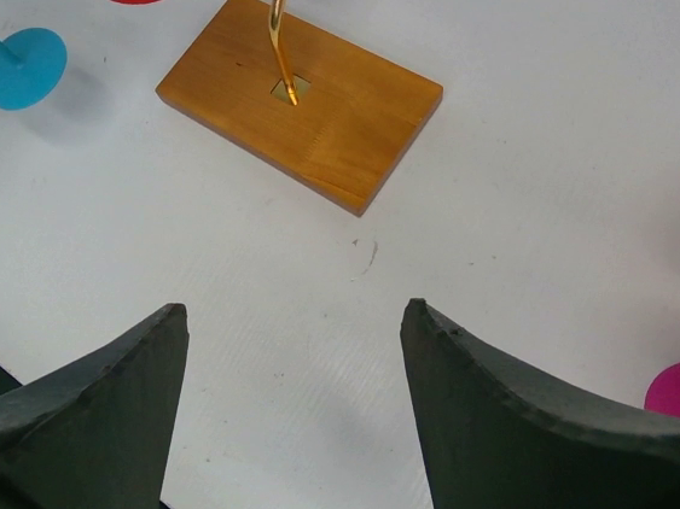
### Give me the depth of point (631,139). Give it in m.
0.40

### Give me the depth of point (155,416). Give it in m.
0.11

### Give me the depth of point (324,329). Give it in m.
0.38

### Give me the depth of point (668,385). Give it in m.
0.35

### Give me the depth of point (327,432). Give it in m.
0.36

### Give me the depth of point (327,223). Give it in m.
0.41

